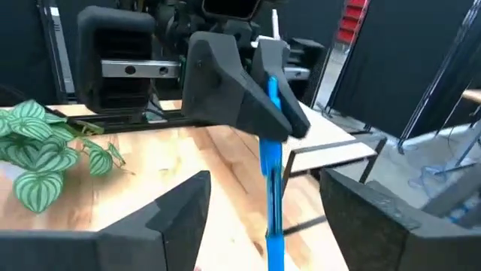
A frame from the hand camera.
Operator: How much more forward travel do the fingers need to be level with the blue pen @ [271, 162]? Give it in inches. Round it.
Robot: About 1 inch
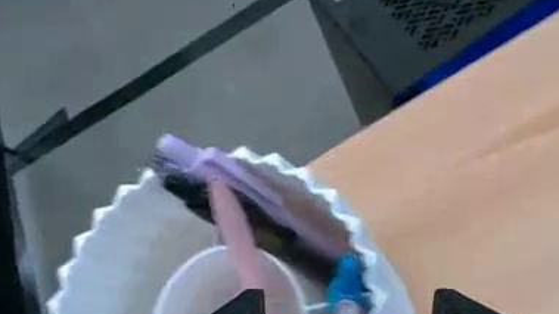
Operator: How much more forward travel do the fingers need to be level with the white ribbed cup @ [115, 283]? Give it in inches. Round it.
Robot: About 3 inches
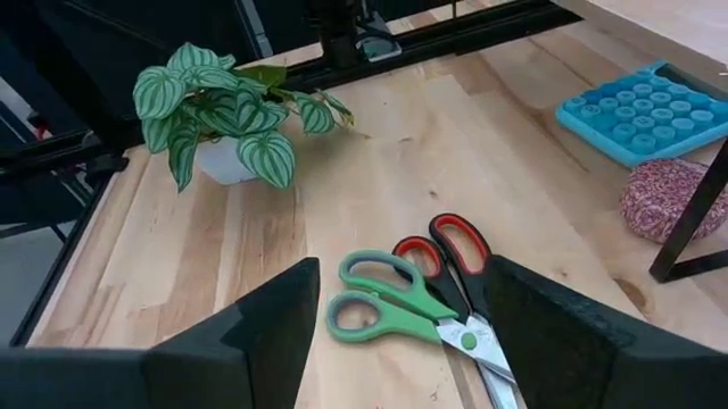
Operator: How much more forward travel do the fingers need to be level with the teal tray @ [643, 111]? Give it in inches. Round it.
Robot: About 10 inches
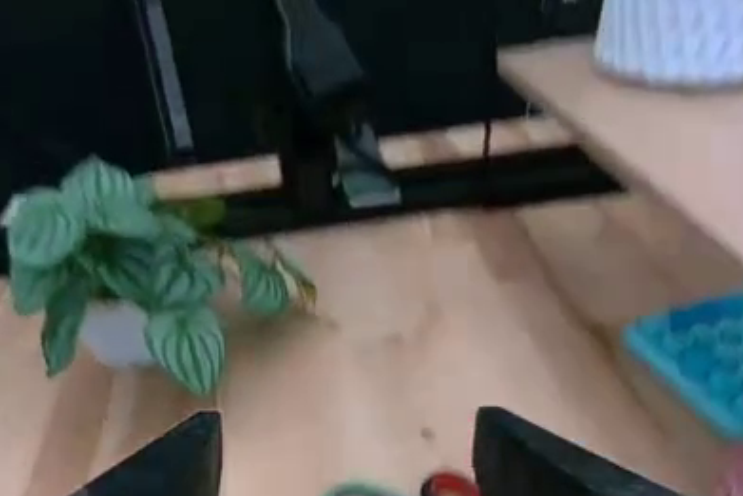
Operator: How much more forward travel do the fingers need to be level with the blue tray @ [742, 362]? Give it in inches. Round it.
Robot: About 10 inches
